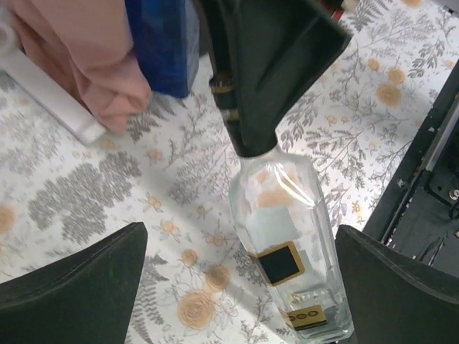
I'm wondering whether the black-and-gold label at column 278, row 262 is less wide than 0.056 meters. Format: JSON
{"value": true}
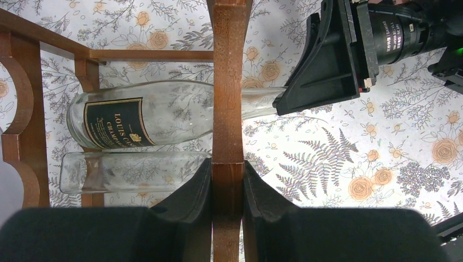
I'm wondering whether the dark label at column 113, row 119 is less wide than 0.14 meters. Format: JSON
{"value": true}
